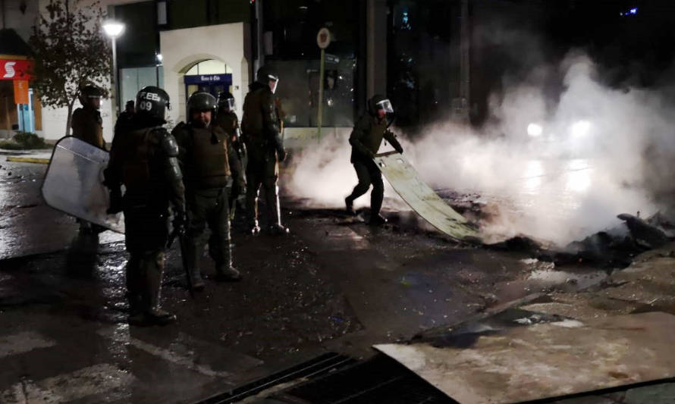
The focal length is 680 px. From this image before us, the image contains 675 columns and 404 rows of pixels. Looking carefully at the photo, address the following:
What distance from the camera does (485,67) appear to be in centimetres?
2594

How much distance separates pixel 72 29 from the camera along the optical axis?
81.7 feet

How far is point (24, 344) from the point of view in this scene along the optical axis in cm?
473

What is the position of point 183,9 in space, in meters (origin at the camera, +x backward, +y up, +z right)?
(-25.61, 7.29, -5.81)

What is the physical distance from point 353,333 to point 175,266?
8.61ft

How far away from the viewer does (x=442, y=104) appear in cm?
2494

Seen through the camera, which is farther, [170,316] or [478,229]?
[478,229]

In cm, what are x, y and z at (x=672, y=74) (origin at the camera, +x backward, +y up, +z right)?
(-1719, 324, 850)

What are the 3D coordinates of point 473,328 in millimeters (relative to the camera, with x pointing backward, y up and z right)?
(-4941, -925, 994)

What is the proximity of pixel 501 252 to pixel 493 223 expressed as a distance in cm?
177

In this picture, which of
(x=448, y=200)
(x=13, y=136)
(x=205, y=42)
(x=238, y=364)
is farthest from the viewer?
(x=13, y=136)

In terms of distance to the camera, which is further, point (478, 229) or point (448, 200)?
point (448, 200)

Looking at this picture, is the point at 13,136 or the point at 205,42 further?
the point at 13,136

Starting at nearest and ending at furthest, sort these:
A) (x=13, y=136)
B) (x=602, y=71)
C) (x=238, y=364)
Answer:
(x=238, y=364), (x=602, y=71), (x=13, y=136)

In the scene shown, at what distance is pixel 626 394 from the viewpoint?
12.4 ft

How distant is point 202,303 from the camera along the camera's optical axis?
5.70m

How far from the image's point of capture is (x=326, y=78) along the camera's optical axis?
22609 mm

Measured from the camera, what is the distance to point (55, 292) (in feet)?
19.7

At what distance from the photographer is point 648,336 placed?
14.9 feet

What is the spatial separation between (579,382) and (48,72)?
2431 cm

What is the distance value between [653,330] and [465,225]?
12.6ft

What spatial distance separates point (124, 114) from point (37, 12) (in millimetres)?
27248

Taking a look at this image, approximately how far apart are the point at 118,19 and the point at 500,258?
80.3 feet
